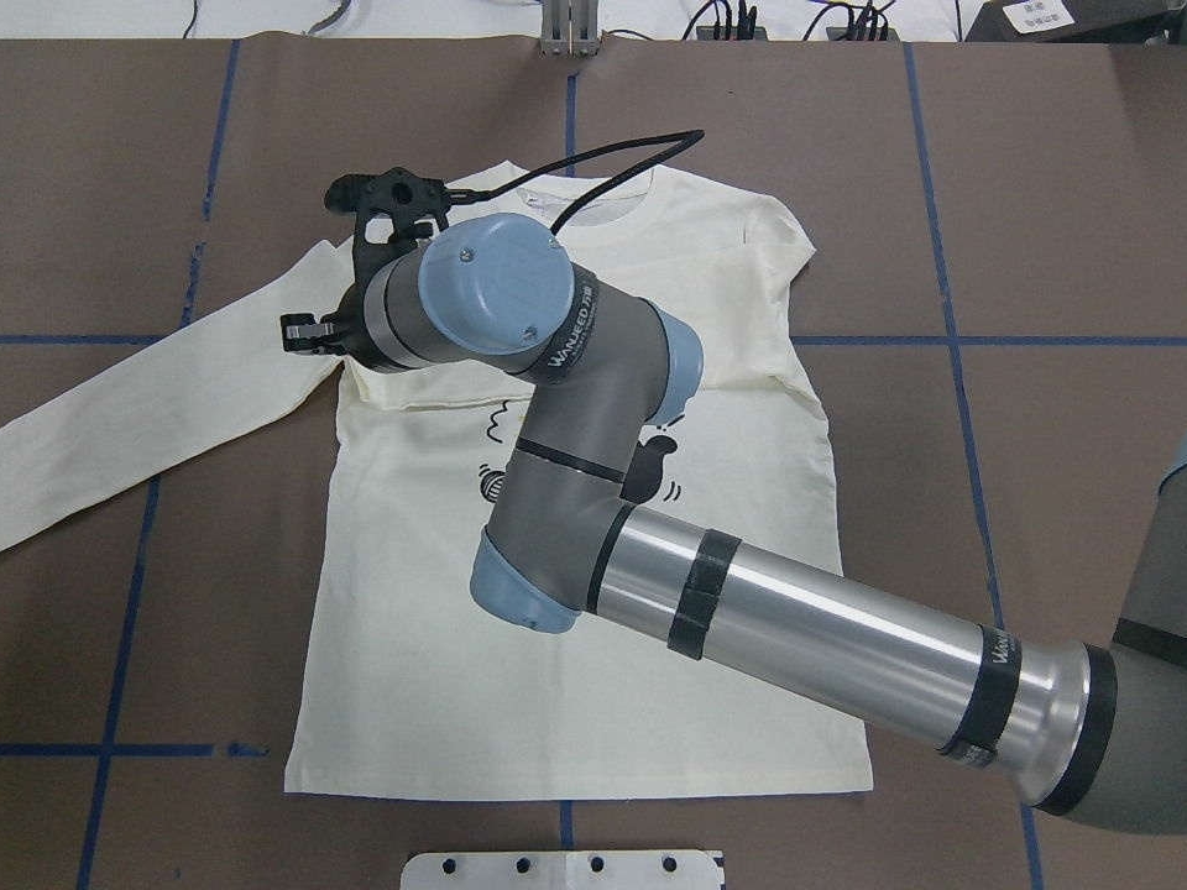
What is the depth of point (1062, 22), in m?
1.105
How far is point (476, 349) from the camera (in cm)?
49.0
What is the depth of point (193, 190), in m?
0.960
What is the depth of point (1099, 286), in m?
0.932
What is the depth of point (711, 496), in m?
0.839
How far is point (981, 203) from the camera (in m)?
0.970
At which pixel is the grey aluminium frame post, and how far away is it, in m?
(570, 29), 0.989 m
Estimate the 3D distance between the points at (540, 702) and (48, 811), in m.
0.425
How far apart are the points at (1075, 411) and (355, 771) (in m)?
0.774
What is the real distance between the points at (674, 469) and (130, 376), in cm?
55.8
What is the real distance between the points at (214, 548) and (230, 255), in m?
0.325
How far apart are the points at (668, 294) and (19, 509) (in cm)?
67.0
